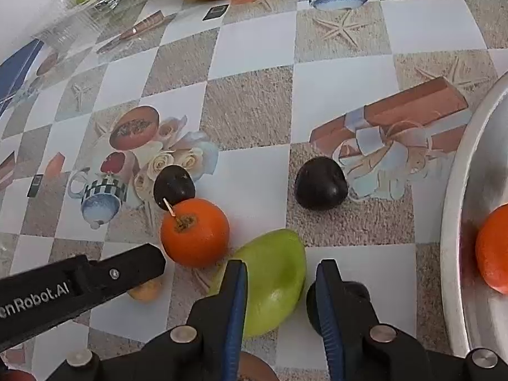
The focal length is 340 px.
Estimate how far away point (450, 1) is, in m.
0.207
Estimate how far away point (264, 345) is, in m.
0.156
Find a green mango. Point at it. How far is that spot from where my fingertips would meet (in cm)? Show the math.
Where the fingertips would meet: pixel (280, 277), depth: about 12.9 cm
Green mango: pixel (272, 285), depth: about 13.6 cm
Ahead = object depth - fingertip depth = 13.6 - 12.9 = 0.7 cm
Right of the fingertips: about -0.3 cm
Down from the fingertips: about 0.5 cm
Total distance = sqrt(ahead^2 + right^2 + down^2) = sqrt(0.7^2 + (-0.3)^2 + 0.5^2) = 0.9 cm
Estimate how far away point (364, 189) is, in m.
0.173
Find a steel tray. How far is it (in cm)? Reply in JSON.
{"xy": [464, 157], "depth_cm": 13.0}
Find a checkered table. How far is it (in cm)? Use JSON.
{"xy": [258, 57], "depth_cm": 23.6}
